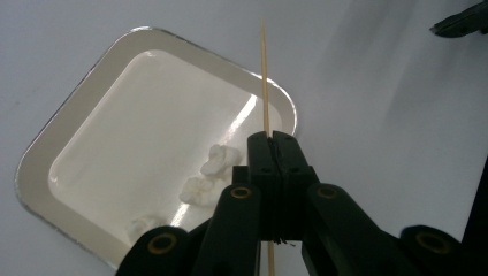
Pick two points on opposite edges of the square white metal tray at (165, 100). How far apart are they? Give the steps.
True span ≈ 15.0 cm
Opposite edges: (79, 242), (206, 51)
Span in pixels = √((206 − 79)² + (242 − 51)²) = 229 px
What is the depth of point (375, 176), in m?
0.17
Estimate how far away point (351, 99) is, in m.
0.19
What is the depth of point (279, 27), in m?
0.21
